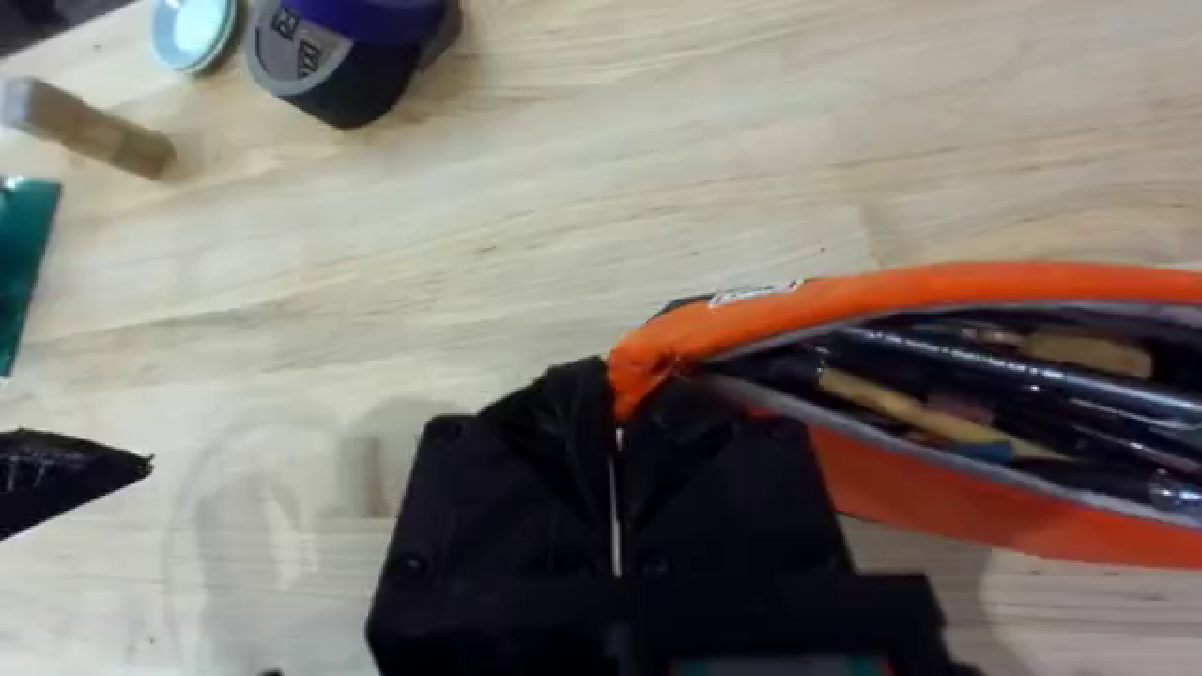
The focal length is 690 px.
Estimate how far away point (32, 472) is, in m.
0.198
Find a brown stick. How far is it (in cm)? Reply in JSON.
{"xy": [87, 128], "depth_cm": 46.2}
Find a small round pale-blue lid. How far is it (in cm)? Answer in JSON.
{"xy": [198, 29], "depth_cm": 50.3}
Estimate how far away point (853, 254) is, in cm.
30.9
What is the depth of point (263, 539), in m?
0.418
